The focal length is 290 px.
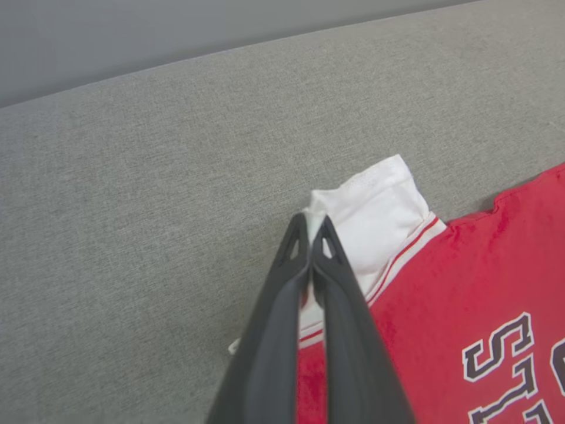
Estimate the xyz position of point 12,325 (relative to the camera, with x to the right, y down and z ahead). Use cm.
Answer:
(-16.7, 7.0, 18.0)

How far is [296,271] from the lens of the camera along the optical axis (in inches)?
3.10

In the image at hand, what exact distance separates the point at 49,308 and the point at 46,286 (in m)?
0.014

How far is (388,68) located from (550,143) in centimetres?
17.7

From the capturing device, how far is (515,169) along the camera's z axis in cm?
24.3

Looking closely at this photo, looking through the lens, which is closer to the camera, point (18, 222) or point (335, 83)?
point (18, 222)

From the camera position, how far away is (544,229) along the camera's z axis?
0.221 m

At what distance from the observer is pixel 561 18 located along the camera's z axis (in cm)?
34.5

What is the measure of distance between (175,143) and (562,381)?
13.69 inches

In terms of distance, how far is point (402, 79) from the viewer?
267 mm

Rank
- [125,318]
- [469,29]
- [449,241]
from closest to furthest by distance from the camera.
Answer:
[125,318], [449,241], [469,29]

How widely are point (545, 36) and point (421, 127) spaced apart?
264 millimetres

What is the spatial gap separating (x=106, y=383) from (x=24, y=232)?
11.4 cm

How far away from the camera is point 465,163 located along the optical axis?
23.8 cm

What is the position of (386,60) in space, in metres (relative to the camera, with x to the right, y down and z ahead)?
(0.106, -0.153, 0.277)

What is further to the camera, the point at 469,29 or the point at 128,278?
the point at 469,29

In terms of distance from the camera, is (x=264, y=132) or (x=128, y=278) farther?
(x=264, y=132)

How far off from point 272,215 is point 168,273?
0.262 ft

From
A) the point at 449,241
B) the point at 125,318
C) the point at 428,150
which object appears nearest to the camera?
the point at 125,318

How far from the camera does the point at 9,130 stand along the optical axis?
0.748 feet

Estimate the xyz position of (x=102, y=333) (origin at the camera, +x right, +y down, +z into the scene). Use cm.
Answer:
(-11.1, 7.5, 18.2)

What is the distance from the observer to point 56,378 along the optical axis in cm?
17.4

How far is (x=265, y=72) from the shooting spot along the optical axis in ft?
0.858
